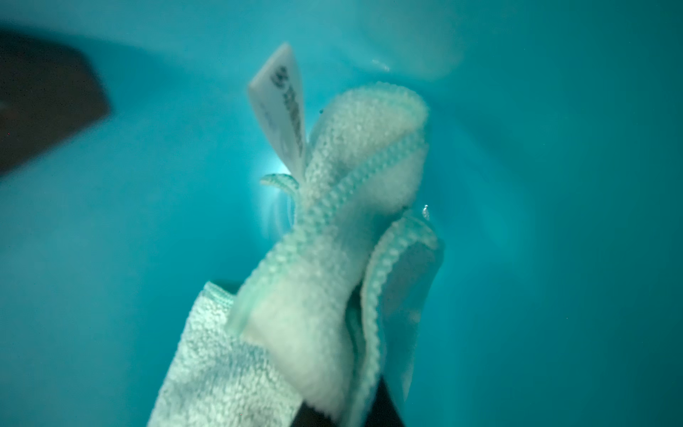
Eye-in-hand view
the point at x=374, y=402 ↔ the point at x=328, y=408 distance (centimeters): 1.2
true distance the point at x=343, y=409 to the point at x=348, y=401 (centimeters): 0.3
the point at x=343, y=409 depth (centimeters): 6.2
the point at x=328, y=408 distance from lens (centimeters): 6.2
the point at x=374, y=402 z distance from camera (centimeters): 6.2
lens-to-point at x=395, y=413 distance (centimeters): 5.9
